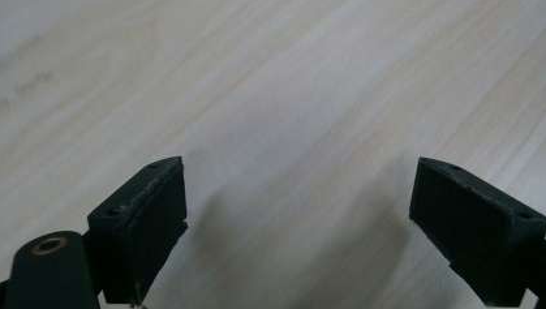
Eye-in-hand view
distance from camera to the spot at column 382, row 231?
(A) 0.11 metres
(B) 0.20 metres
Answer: A
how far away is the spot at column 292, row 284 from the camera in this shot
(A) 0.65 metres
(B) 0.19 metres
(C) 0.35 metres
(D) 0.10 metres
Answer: D
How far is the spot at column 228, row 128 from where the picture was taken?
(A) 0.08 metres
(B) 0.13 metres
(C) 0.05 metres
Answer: B
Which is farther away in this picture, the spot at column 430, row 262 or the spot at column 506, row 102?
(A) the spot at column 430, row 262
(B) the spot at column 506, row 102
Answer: B
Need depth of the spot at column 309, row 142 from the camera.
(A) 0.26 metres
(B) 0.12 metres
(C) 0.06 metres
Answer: B
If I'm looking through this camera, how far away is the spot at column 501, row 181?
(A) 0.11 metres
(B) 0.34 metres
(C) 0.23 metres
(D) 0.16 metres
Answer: A
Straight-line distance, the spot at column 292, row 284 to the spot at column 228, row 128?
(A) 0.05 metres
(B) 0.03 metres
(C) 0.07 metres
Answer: C
